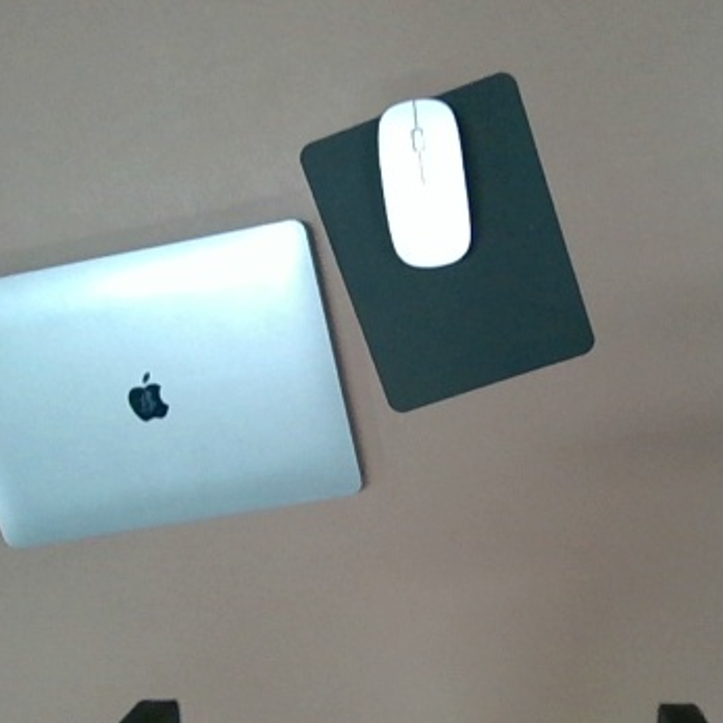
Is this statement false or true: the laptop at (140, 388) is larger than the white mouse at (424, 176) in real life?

true

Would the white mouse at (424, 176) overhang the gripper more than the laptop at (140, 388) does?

no

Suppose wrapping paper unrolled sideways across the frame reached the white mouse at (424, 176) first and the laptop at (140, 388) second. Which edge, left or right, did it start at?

right

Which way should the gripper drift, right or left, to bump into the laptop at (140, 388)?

left

